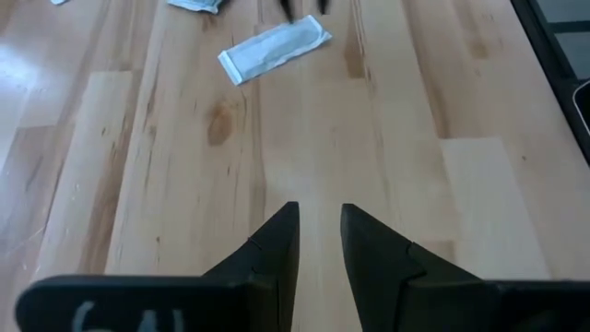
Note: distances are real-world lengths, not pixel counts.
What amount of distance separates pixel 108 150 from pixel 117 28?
0.125 meters

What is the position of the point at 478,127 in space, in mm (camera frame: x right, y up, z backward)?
(131, 30, -214)

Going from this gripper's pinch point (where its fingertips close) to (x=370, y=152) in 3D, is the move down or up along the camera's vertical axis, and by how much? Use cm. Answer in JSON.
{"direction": "up", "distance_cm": 3.0}

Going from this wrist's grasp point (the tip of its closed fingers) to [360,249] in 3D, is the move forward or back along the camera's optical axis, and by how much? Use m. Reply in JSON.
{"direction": "back", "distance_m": 0.026}

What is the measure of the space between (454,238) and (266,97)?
162mm

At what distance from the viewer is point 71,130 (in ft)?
0.725

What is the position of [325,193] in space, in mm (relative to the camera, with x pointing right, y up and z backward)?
(19, -16, -197)

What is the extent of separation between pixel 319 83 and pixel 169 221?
148 mm

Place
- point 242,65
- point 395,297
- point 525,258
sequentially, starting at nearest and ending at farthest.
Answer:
1. point 395,297
2. point 525,258
3. point 242,65

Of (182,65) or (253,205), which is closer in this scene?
(253,205)

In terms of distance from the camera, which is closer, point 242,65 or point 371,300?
point 371,300

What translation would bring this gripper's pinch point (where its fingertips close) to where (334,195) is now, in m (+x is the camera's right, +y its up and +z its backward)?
(0.014, 0.001, -0.086)

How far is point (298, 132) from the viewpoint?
0.216 meters

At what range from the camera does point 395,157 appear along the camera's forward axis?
20.6 centimetres

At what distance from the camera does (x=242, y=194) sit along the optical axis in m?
0.198

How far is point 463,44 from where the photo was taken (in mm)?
246

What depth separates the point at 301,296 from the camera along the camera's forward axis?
0.565ft

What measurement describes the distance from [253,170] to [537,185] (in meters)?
0.189

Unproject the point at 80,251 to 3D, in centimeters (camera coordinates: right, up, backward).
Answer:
(-13.6, -5.2, -18.5)

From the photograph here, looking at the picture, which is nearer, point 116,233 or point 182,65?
point 116,233

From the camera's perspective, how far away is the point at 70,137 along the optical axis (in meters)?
0.219

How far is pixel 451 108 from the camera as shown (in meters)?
0.221

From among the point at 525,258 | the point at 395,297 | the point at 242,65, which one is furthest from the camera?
the point at 242,65

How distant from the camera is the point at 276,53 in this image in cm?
24.6

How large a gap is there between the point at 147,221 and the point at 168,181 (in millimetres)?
29

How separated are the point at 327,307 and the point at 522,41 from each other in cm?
26.4

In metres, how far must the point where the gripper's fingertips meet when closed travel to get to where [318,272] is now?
0.080
